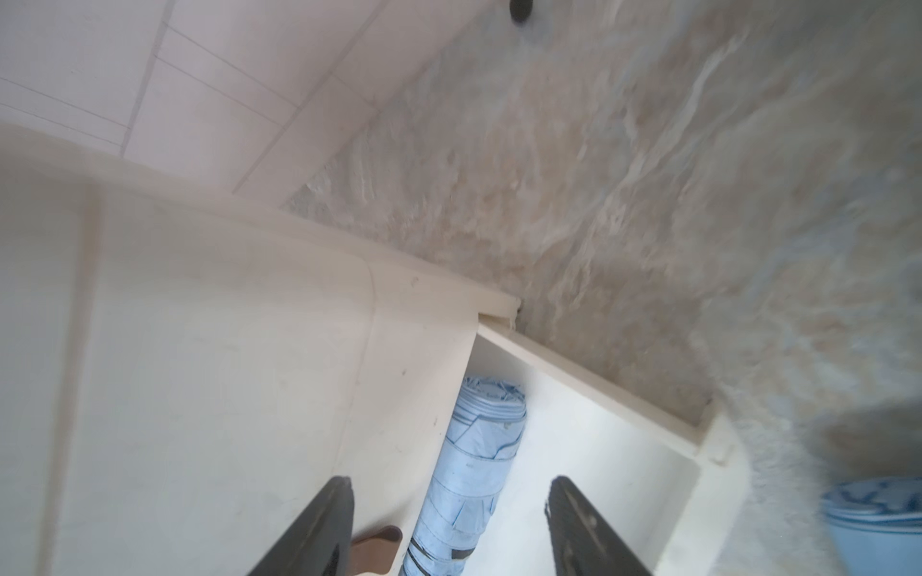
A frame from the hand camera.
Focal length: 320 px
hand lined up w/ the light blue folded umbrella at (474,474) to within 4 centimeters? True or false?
False.

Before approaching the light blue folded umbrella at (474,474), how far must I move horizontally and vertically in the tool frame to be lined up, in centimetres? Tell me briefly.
Move 1.6 centimeters to the right and 9.4 centimeters down.

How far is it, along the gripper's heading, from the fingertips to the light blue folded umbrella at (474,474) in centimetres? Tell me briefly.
Close to 7.6 centimeters.

